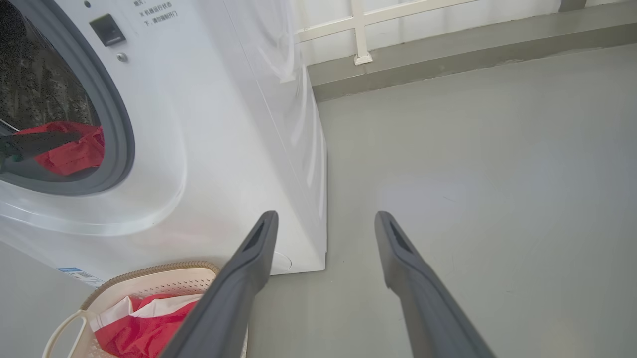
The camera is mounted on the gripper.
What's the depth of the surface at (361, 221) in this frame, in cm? approximately 51.6 centimeters
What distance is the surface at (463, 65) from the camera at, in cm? approximately 80.9 centimeters
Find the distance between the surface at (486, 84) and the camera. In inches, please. approximately 29.3 inches
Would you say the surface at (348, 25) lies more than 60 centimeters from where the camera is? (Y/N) Y
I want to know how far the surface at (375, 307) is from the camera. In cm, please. approximately 39.2 centimeters
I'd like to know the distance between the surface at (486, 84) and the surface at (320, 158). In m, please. approximately 0.602 meters
